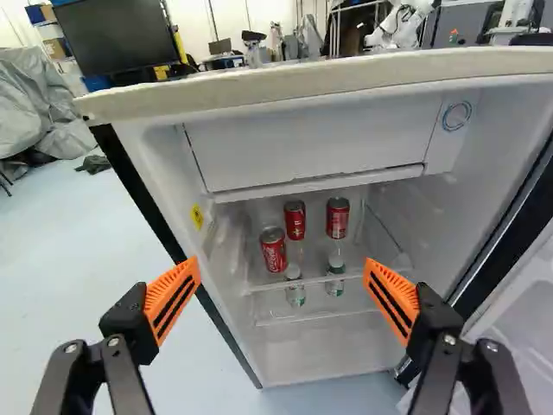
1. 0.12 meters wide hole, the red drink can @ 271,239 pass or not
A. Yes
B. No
A
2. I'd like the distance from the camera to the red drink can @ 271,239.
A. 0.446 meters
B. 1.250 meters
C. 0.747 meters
A
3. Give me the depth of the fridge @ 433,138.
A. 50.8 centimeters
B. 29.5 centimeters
B
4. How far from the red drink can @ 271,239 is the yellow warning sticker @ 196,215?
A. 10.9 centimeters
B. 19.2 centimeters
B
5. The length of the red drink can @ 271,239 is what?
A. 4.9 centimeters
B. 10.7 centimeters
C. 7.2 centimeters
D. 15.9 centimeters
B
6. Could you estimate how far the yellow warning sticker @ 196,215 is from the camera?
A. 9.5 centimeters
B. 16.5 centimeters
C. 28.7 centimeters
C
